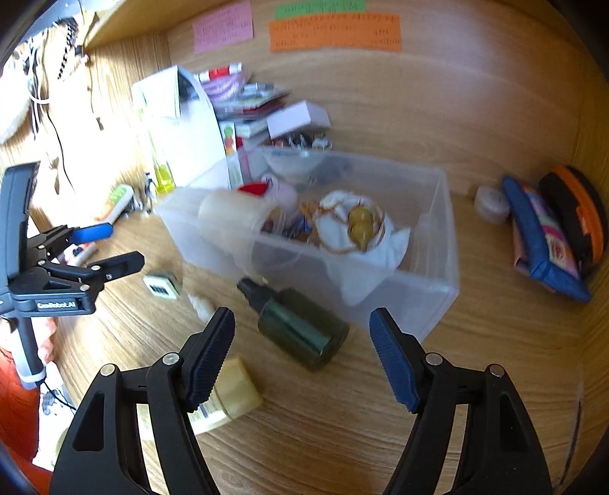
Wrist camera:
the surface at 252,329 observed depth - 18.0 centimeters
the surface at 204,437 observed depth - 11.4 centimeters
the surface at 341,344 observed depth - 15.7 centimeters
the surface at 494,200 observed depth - 25.0 centimeters
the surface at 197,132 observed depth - 29.7 centimeters
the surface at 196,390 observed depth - 6.2 centimeters
